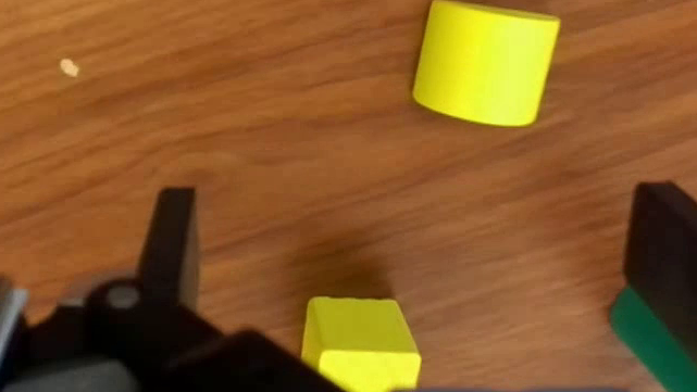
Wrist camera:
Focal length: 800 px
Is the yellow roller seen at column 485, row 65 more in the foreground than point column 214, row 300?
yes
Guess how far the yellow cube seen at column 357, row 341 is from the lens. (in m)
0.222 m from the camera.
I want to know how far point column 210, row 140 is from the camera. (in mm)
227 mm or so.
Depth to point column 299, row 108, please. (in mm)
It's roughly 227 mm from the lens.
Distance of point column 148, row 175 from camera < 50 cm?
yes
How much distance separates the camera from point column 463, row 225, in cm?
Looks like 24.7 cm.
